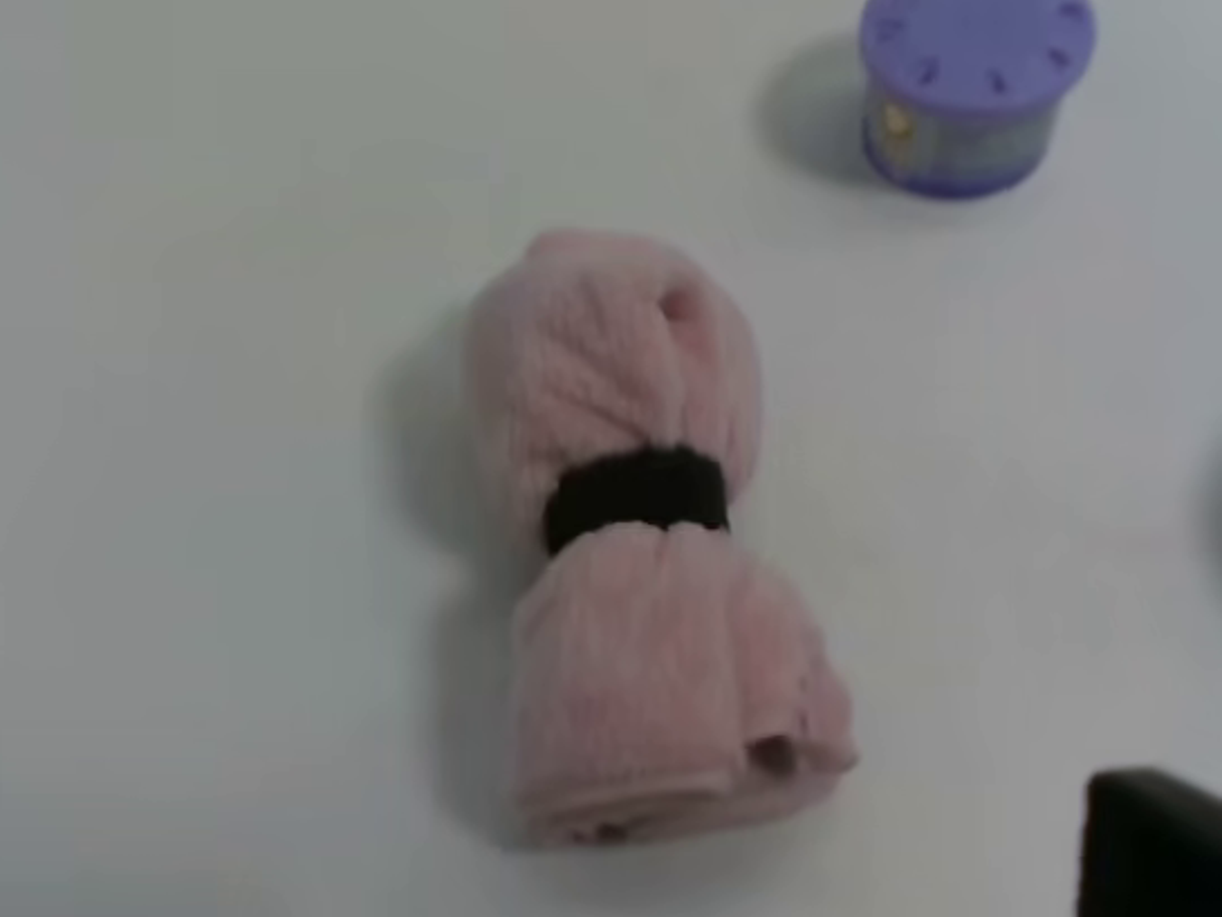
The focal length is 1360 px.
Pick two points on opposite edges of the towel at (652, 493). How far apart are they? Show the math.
Real span ≈ 16.4 cm
Opposite edges: (622, 237), (692, 829)
Apparent span = √((692 − 622)² + (829 − 237)²) = 596 px
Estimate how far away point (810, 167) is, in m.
0.497
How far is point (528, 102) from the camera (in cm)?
53.2
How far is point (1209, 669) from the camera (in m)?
0.387
